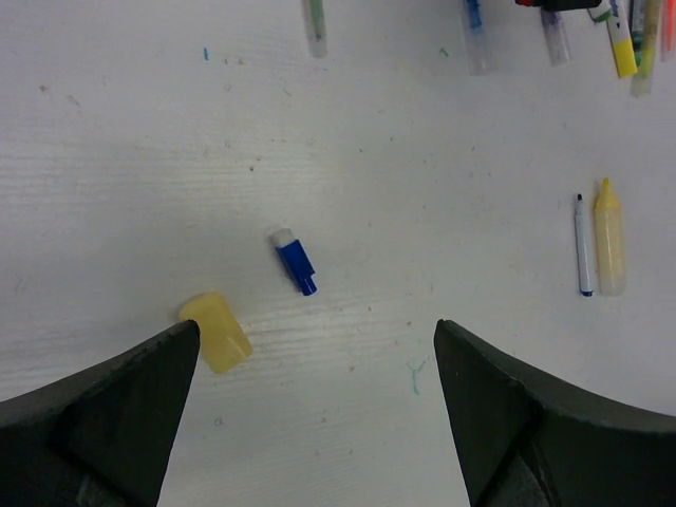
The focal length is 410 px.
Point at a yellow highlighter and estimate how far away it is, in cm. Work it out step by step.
Position in the image: (226, 348)
Edges: (195, 297), (235, 364)
Span in the image = √((235 − 195)² + (364 − 297)²) = 78 px
Actual span ≈ 4.2 cm
Distance = focal length × actual span ÷ span in the image = 410 × 4.2 ÷ 78 = 22.1 cm
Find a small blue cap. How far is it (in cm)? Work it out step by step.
Position in the image: (294, 258)
Edges: (287, 244), (312, 293)
Span in the image = √((312 − 287)² + (293 − 244)²) = 55 px
Actual span ≈ 3.2 cm
Distance = focal length × actual span ÷ span in the image = 410 × 3.2 ÷ 55 = 23.9 cm
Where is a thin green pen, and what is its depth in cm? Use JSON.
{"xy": [315, 20], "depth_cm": 24.1}
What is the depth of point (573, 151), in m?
0.343
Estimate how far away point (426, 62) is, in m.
0.276
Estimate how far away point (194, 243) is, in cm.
22.1
